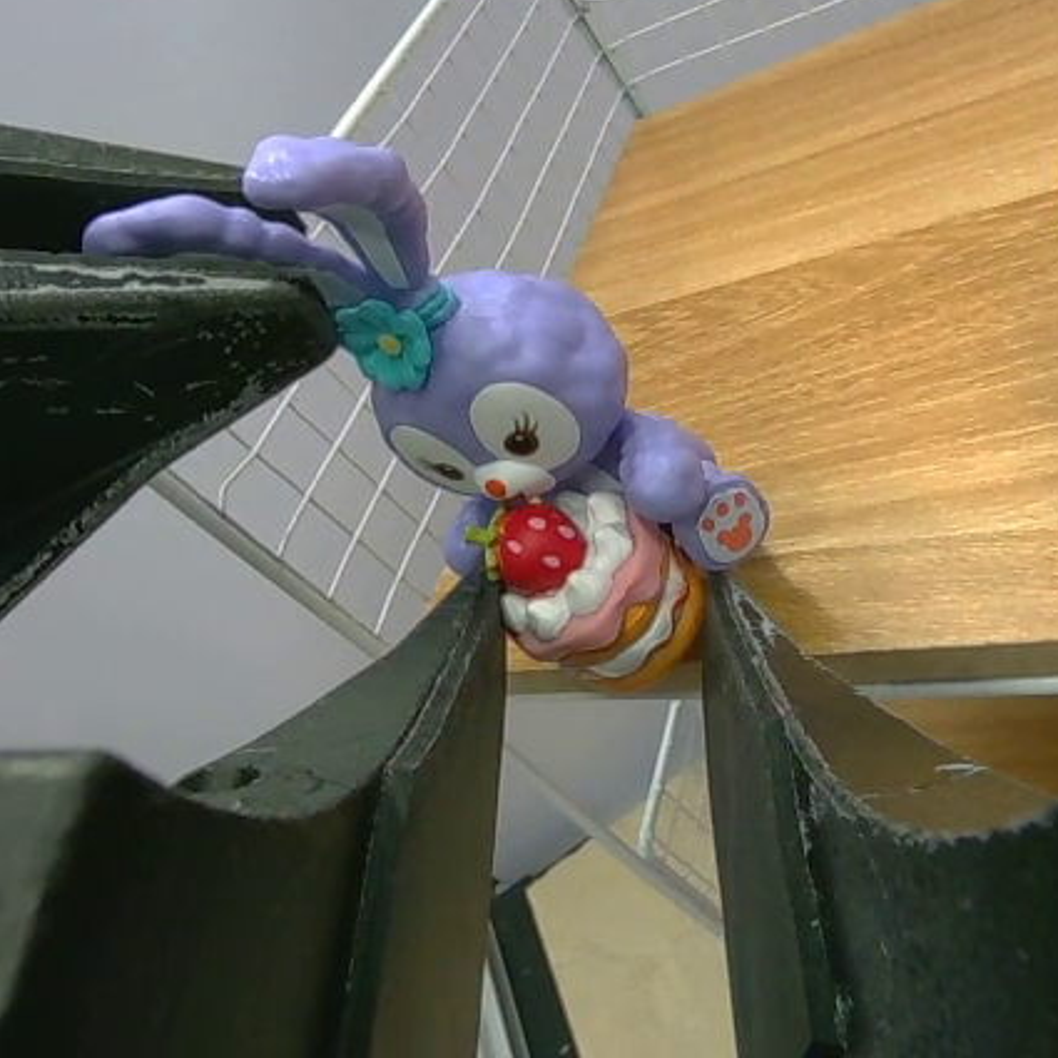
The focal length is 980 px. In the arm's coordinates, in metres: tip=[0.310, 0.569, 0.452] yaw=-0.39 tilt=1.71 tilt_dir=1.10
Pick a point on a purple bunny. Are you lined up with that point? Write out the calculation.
Purple bunny: at (499, 372)
Where the gripper would land if lowered vertically: (605, 593)
Offset right in the picture ≈ 0.010 m, ignoring height (the point only appears left of the landing spot because of the viewpoint)
Offset up in the picture ≈ -0.001 m
Picture right, in the arm's axes = (cos(yaw), sin(yaw)) = (cos(-0.39), sin(-0.39)) = (0.925, -0.380)
Picture up, in the arm's axes = (-sin(yaw), cos(yaw)) = (0.380, 0.925)
Move = offset right × picture right + offset up × picture up = 0.010 × (0.925, -0.380) + (-0.001) × (0.380, 0.925) = (0.009, -0.005) m
Target = tip + move = (0.310, 0.569) + (0.009, -0.005) = (0.319, 0.564) m
Distance to move = √(0.009² + (-0.005)²) = 0.010 m
Lined up (within 0.02 m)? 0.010 < 0.02, so yes
